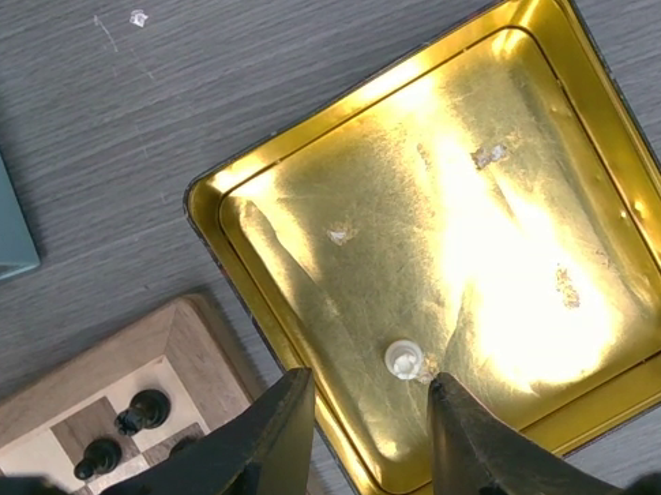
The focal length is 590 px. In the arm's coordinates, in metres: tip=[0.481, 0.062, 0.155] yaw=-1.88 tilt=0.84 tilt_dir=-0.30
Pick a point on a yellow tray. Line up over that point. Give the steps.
Yellow tray: at (451, 217)
Going straight down, the gripper lands at: (374, 340)
Gap right in the picture ≈ 0.037 m
Gap up in the picture ≈ 0.058 m
Picture right, in the arm's axes = (cos(yaw), sin(yaw)) = (cos(-1.88), sin(-1.88)) = (-0.304, -0.953)
Picture up, in the arm's axes = (-sin(yaw), cos(yaw)) = (0.953, -0.304)
Move = gap right × picture right + gap up × picture up = 0.037 × (-0.304, -0.953) + 0.058 × (0.953, -0.304) = (0.044, -0.053) m
Target = tip + move = (0.481, 0.062) + (0.044, -0.053) = (0.525, 0.009) m
Distance to move = √(0.044² + (-0.053)²) = 0.069 m
Lined up before the move (within 0.02 m)? 0.069 ≥ 0.02, so no
